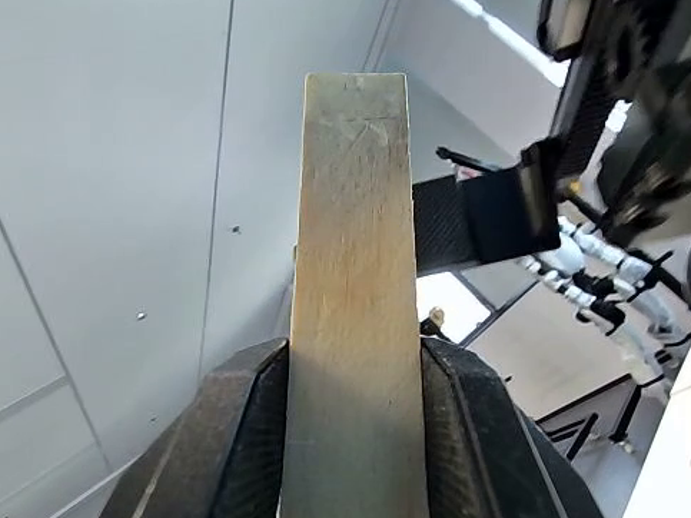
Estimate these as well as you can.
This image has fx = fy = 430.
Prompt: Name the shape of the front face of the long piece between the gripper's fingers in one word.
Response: Rectangular

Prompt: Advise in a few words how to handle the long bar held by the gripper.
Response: Grip it firmly and move slowly.

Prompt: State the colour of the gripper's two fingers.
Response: The gripper's fingers are black.

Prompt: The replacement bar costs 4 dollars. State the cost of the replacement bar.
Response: The replacement bar costs 4 dollars.

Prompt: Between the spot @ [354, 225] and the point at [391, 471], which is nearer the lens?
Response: point at [391, 471]

